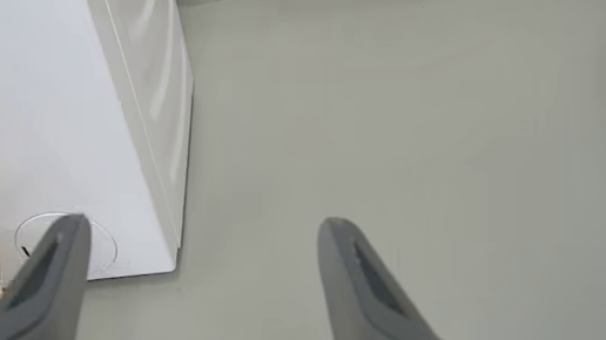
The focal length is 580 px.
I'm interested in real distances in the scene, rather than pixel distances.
I'd like to know the distance between the spot at [280, 33] and the spot at [532, 330].
Answer: I get 66.5 centimeters.
I'd like to know the distance between the spot at [468, 278] and the spot at [275, 264].
Answer: I get 18.5 centimeters.
I'd like to know the distance between the spot at [511, 209] and the spot at [448, 285].
Answer: I get 12.7 centimeters.
What distance is the spot at [511, 209] from the camera at?
Answer: Approximately 66.1 centimeters.
What's the camera depth reading for the spot at [477, 257]?
Answer: It's roughly 61.6 centimeters from the lens.
Looking at this photo, what's the depth of the spot at [532, 330]?
Answer: Looks like 54.9 centimeters.
Which sits closer to the camera, the spot at [275, 264] or the spot at [280, 33], in this frame?
Answer: Going with the spot at [275, 264].
